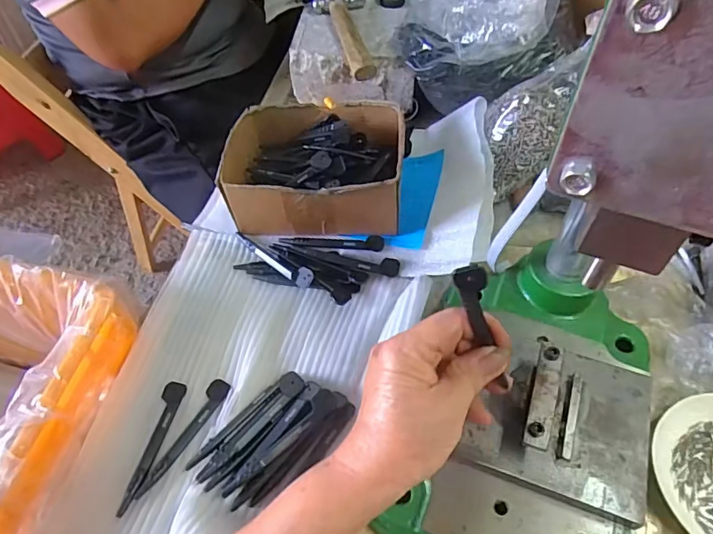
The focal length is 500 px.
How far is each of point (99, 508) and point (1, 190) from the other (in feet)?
3.803

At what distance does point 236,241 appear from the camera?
1.582 ft

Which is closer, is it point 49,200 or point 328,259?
point 328,259

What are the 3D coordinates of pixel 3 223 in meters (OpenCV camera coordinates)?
(-0.821, -0.101, 1.163)

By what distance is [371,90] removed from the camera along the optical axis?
0.563 metres

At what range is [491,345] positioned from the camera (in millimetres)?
280

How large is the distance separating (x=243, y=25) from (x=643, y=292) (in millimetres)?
636

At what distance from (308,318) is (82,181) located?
3.633ft

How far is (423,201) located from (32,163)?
113.4 cm

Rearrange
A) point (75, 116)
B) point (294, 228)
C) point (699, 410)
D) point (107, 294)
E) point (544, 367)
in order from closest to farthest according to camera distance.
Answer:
1. point (544, 367)
2. point (699, 410)
3. point (107, 294)
4. point (294, 228)
5. point (75, 116)

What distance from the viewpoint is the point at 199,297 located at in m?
0.447

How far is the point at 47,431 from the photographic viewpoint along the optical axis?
37.0 centimetres

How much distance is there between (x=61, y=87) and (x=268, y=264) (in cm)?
50.4

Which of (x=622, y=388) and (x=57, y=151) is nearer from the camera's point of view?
(x=622, y=388)

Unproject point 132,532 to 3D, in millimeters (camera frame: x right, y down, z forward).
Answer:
(-148, 176, 332)

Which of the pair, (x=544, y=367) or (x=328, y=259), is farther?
(x=328, y=259)

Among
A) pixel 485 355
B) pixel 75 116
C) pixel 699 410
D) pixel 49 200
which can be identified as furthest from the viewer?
pixel 49 200

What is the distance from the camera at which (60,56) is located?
2.229 feet

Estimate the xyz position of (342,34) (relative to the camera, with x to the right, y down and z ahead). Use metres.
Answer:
(-0.015, -0.245, 0.528)

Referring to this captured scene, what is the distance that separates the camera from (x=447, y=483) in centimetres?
32.1

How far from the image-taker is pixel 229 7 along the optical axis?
2.381 feet

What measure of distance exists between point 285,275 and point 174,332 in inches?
4.13

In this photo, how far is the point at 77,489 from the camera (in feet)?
1.138
